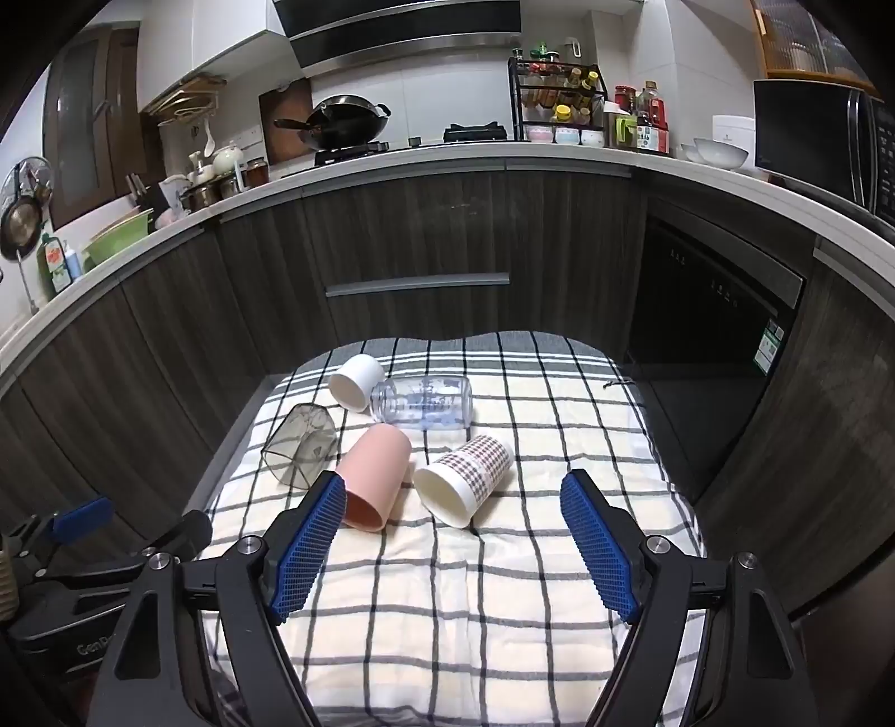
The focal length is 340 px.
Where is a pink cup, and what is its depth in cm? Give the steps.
Position in the image: (374, 465)
Edge pixels: (339, 464), (399, 487)
Size in the image = √((399 − 339)² + (487 − 464)²) = 64 px
Real size ≈ 6.7 cm
Depth = focal length × real size / size in the image = 340 × 6.7 / 64 = 35.6 cm
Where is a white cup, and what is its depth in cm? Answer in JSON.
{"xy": [352, 385], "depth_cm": 46.2}
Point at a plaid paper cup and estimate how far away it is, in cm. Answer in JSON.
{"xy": [452, 485], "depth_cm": 30.2}
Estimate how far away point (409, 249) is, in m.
0.96
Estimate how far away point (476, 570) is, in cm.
29.8
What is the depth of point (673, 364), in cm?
75.0
